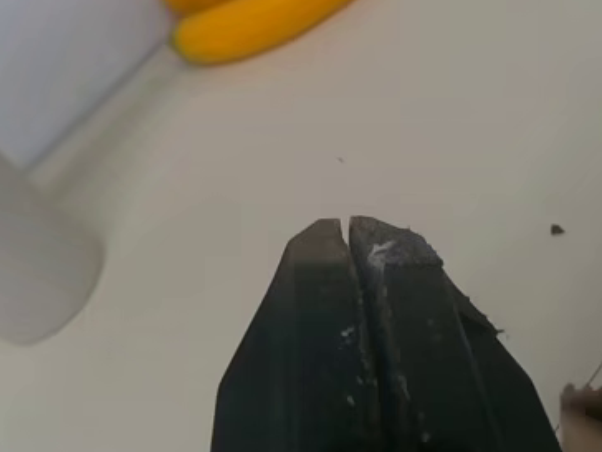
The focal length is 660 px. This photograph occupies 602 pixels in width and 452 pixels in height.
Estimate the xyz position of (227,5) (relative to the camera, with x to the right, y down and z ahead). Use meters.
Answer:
(-0.051, -0.152, 0.438)

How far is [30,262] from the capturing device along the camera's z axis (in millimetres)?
352

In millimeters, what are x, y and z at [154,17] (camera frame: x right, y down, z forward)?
(-118, -167, 508)

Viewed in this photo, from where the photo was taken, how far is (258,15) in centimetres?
42.5

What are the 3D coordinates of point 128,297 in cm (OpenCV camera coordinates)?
(-9.5, 3.9, 35.9)

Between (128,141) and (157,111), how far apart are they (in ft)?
0.099

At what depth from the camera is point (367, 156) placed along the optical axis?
0.334m

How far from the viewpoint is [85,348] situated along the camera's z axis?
35.1 centimetres

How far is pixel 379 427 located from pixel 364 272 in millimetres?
20

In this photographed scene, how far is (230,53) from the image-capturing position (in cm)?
44.3

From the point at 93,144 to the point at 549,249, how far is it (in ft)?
1.118

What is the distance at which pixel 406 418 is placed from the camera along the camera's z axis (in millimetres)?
60

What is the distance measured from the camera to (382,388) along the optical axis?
65 mm

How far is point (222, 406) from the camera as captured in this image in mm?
66

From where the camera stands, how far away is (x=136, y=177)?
1.391 feet
